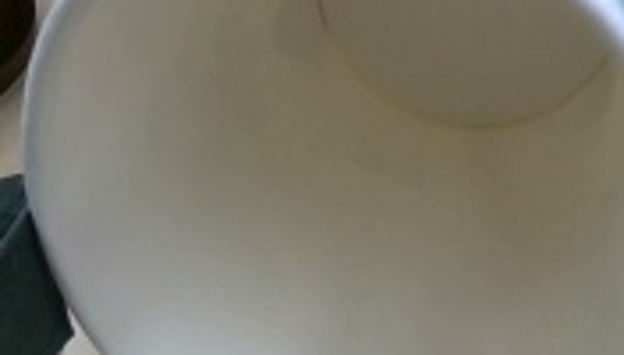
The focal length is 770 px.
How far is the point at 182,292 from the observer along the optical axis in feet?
0.340

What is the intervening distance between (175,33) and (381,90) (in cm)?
5.3

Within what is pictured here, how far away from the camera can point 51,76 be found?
71 mm

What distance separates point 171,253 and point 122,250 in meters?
0.011

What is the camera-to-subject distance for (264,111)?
113 millimetres

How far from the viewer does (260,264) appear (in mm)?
112

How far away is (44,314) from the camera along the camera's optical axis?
3.48 inches

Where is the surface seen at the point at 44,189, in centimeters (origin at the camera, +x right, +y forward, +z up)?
(-2.8, 8.0, -0.1)

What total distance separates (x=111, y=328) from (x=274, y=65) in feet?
0.160

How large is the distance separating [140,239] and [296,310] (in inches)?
1.12

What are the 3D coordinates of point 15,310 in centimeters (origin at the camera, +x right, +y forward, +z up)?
(-3.2, 8.1, -1.4)

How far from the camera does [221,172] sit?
0.101 m

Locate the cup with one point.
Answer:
(363, 218)

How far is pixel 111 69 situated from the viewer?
0.082m

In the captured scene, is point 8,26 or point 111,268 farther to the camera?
point 8,26

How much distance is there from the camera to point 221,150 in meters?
0.101
